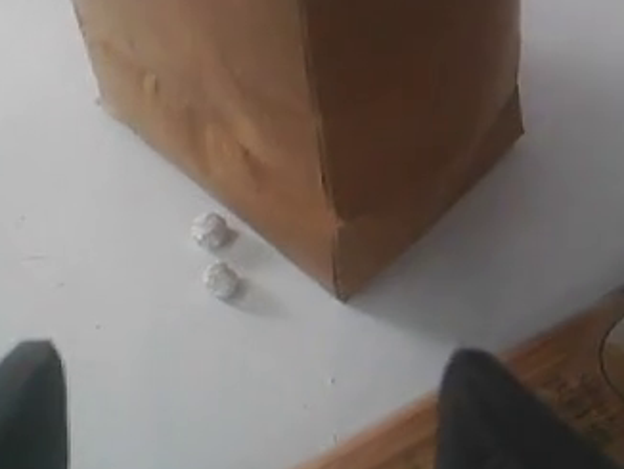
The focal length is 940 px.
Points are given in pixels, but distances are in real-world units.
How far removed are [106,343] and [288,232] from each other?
109mm

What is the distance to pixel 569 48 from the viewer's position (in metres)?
0.555

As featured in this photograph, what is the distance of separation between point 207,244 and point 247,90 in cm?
13.5

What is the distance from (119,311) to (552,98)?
265 mm

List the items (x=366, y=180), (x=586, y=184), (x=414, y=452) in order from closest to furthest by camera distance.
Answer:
(x=414, y=452) < (x=366, y=180) < (x=586, y=184)

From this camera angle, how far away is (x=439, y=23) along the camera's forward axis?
1.190ft

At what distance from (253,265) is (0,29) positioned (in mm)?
282

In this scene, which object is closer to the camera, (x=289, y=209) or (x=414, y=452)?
(x=414, y=452)

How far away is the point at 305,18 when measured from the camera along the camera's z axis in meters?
0.316

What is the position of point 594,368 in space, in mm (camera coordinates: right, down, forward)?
(120, 56, 421)

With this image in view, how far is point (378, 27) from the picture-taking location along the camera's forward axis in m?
0.340

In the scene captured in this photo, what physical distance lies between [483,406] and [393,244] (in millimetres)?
376

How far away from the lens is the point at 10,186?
1.808ft

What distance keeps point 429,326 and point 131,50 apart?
204mm

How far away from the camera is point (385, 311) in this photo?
1.545 feet

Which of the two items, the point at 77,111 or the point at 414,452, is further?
the point at 77,111

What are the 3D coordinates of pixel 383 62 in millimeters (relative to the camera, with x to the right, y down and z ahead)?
(27, -66, 358)

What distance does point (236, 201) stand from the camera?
0.501 meters

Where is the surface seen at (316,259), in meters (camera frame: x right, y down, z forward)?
(0.002, 0.012, 0.464)

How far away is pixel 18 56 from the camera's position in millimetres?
619

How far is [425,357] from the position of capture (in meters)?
0.110

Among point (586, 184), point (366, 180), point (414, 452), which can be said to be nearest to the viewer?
point (414, 452)
